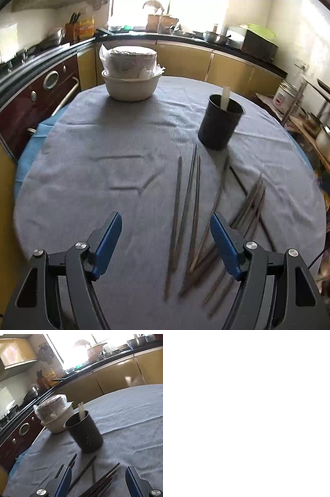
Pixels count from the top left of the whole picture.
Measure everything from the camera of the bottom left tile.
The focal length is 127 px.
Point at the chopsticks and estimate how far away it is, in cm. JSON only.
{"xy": [89, 493], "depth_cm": 25.4}
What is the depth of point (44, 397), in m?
1.007
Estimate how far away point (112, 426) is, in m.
0.423
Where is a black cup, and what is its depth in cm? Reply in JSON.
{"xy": [86, 432], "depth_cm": 33.2}
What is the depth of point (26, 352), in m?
1.219
